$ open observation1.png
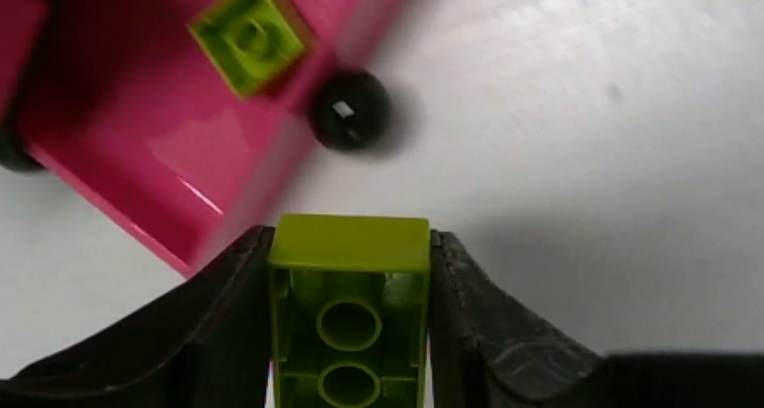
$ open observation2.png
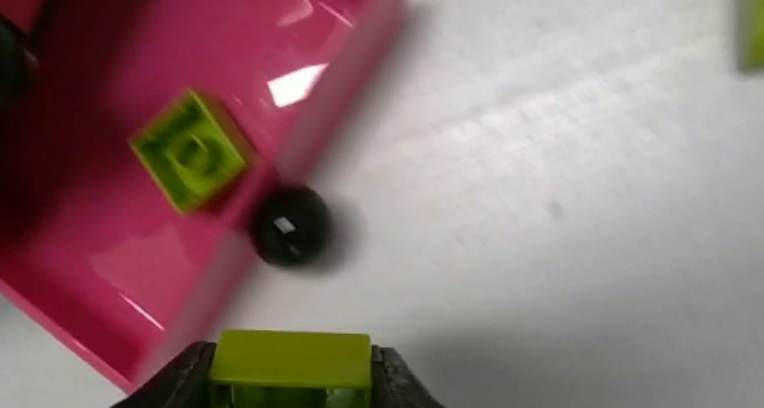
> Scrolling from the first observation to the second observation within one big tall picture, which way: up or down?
up
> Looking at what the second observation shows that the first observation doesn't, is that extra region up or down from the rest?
up
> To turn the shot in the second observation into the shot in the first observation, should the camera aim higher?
no
